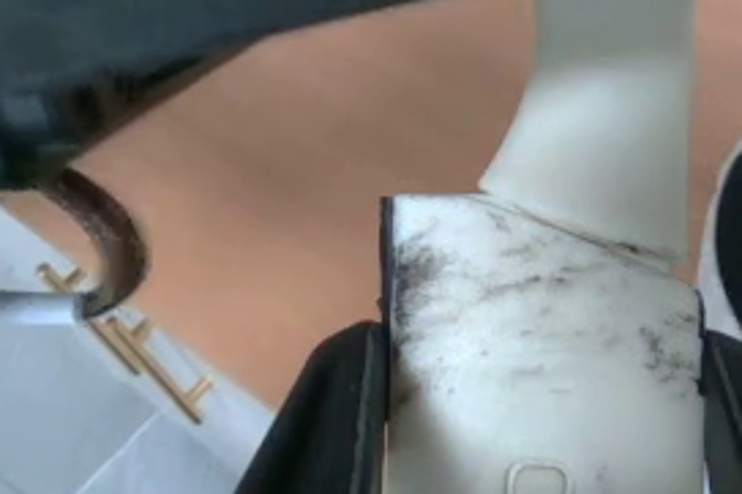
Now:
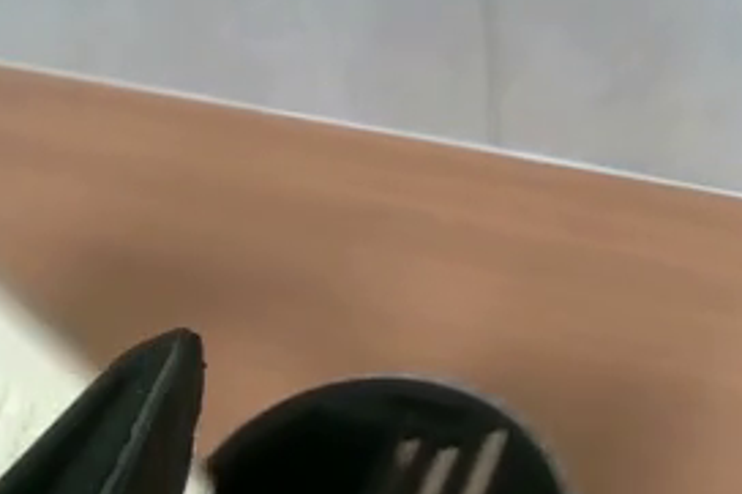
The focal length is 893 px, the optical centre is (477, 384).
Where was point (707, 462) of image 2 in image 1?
out of view
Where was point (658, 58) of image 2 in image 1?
out of view
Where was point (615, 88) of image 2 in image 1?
out of view
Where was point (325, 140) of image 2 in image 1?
out of view
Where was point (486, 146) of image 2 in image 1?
out of view
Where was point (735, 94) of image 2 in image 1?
out of view
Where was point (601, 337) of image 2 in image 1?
out of view
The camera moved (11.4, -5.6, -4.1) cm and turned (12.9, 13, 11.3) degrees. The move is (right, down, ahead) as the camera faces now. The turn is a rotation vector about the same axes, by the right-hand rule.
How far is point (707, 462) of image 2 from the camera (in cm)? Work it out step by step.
In image 1: out of view, so can't triangulate
Estimated depth ≈ 57.7 cm
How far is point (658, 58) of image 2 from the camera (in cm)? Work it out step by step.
In image 1: out of view, so can't triangulate
Estimated depth ≈ 66.6 cm
